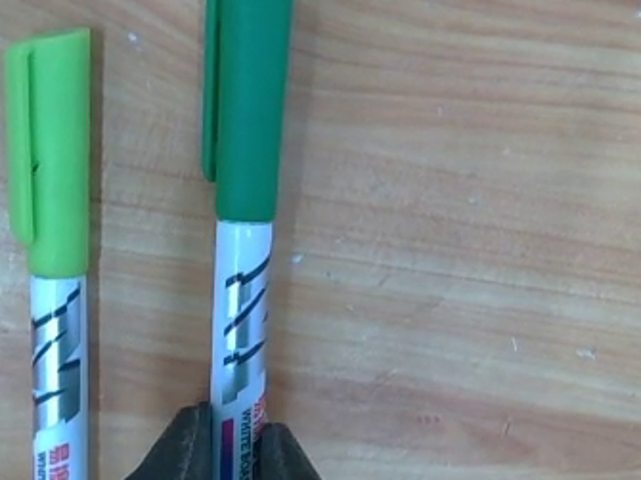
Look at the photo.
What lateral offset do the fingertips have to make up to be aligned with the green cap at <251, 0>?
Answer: right by 0.2 cm
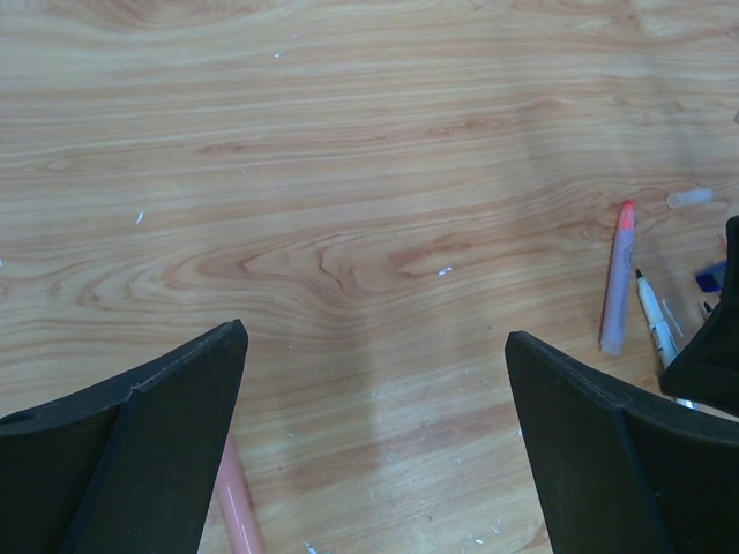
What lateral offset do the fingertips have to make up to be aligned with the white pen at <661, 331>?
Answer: right by 17.4 cm
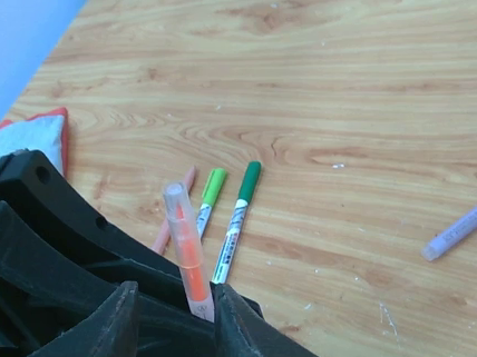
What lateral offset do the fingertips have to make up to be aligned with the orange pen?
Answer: right by 0.6 cm
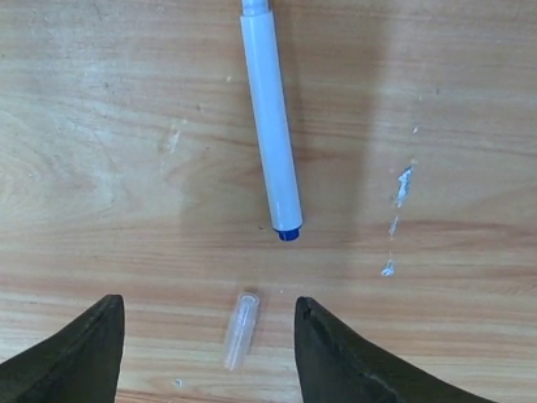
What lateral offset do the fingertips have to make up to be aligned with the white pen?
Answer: right by 1.9 cm
